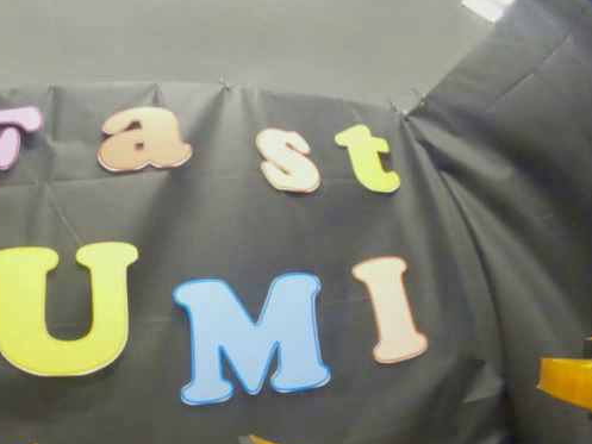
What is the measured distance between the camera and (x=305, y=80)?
2754mm

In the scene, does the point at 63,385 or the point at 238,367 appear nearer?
the point at 63,385

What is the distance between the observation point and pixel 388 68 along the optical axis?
2.729 meters

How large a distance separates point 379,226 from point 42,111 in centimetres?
109.9

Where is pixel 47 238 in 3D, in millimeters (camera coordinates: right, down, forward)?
(-565, 31, 736)

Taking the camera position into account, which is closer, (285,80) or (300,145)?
(300,145)

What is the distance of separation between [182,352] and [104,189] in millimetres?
503

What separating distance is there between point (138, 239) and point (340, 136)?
33.30 inches

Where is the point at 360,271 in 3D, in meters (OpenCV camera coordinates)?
(0.181, 0.145, 1.033)

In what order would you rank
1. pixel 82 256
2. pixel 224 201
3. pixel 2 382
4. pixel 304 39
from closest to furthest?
pixel 2 382, pixel 82 256, pixel 224 201, pixel 304 39

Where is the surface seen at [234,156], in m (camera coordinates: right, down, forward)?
(-0.171, -0.218, 1.103)

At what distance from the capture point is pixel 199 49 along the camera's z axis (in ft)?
7.692

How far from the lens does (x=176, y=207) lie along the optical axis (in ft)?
3.040

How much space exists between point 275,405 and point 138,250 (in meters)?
0.521

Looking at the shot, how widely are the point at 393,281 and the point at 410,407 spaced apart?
38.8 centimetres

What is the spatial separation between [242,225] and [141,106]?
549 mm

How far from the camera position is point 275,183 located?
1103mm

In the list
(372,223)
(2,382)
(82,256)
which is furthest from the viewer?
(372,223)

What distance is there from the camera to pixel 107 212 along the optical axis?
83.9cm

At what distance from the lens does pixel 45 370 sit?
1.923 feet

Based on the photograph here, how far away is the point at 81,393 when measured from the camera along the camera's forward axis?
60.8cm

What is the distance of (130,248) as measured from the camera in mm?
813
